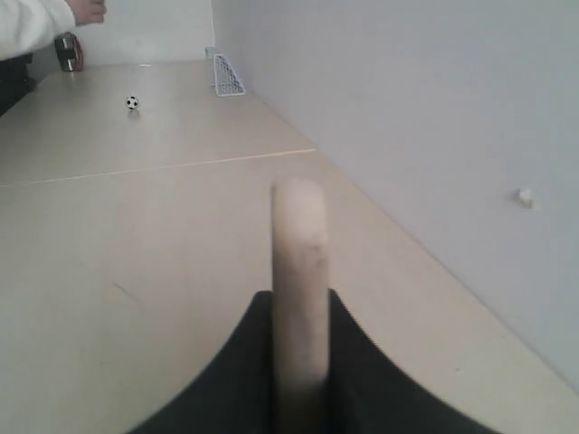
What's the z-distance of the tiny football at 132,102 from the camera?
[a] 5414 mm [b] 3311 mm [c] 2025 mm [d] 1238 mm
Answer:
[d]
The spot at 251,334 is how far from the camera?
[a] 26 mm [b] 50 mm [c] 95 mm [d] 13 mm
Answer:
[c]
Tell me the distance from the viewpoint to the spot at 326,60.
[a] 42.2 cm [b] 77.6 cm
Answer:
[b]
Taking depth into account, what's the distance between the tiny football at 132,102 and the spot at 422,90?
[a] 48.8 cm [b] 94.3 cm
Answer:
[b]
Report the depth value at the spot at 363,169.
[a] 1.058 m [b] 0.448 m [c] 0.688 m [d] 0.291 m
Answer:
[c]
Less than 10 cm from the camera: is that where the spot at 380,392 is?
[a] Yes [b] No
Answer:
[a]
